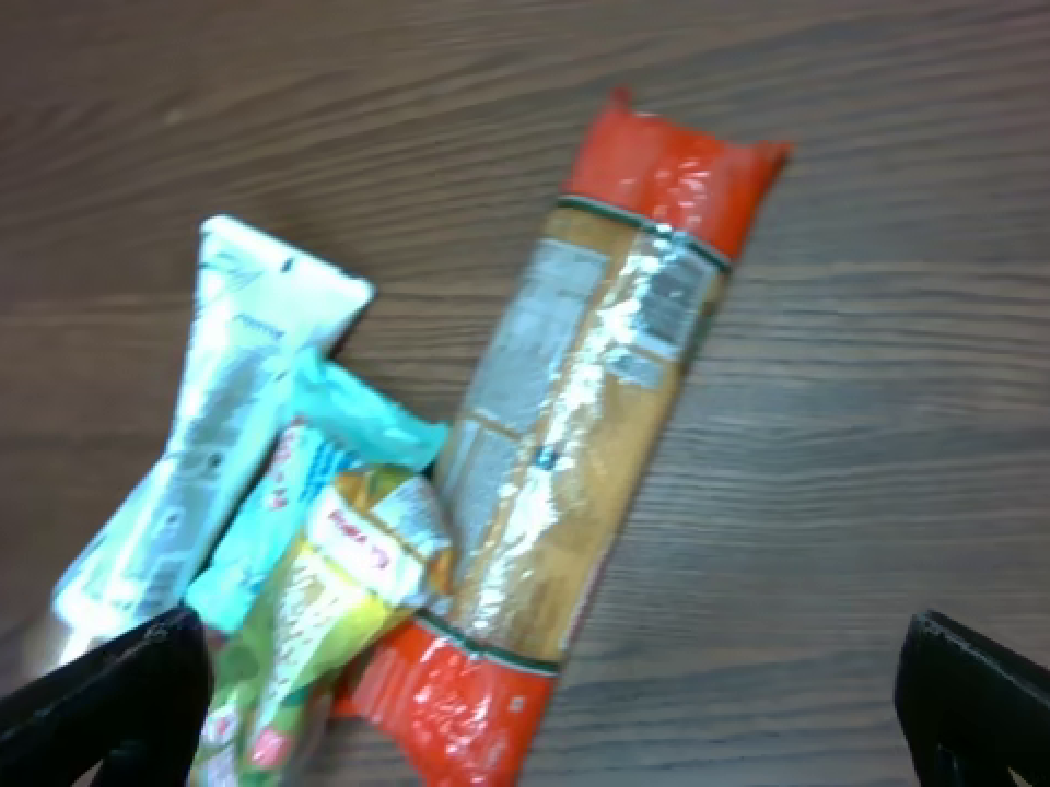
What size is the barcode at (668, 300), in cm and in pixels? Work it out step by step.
Real size ≈ 4.2 cm
Edge pixels: (651, 350), (686, 253)
Size in the image = √((686 - 651)² + (350 - 253)²) = 103 px
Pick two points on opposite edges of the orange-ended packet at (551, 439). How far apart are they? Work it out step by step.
Real size ≈ 8.0 cm
Edge pixels: (464, 401), (640, 478)
Size in the image = √((640 - 464)² + (478 - 401)²) = 192 px
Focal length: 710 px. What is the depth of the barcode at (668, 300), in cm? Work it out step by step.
Distance = focal length · real size / size in the image = 710 · 4.2 / 103 = 29.0 cm
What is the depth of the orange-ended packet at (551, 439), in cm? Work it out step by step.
Distance = focal length · real size / size in the image = 710 · 8.0 / 192 = 29.6 cm
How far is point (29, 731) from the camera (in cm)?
6.4
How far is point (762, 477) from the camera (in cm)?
29.9
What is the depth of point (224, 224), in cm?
31.2
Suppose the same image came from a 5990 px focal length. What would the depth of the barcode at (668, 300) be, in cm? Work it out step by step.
Distance = focal length · real size / size in the image = 5990 · 4.2 / 103 = 244.3 cm
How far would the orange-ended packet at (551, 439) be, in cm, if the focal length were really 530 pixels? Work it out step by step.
Distance = focal length · real size / size in the image = 530 · 8.0 / 192 = 22.1 cm
